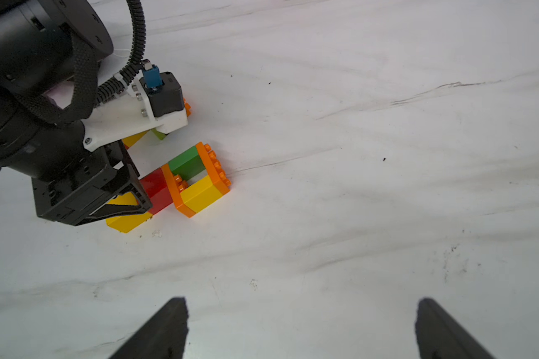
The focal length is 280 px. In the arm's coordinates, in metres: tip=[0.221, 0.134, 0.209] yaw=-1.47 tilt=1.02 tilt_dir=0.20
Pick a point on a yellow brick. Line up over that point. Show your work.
Yellow brick: pixel (200, 194)
Spot straight below the gripper: (333, 334)
Offset right in the image ≈ -0.146 m
Offset up in the image ≈ 0.129 m
Image right, in the arm's axes = (cos(yaw), sin(yaw)) = (cos(-1.47), sin(-1.47)) = (0.101, -0.995)
Image up, in the arm's axes = (-sin(yaw), cos(yaw)) = (0.995, 0.101)
Move = offset right · image right + offset up · image up = -0.146 · (0.101, -0.995) + 0.129 · (0.995, 0.101) = (0.114, 0.158) m
Goal = tip + move = (0.221, 0.134) + (0.114, 0.158) = (0.335, 0.292) m
Distance to move = √(0.114² + 0.158²) = 0.195 m
Lined up before moving (within 0.02 m)? 0.195 ≥ 0.02, so no
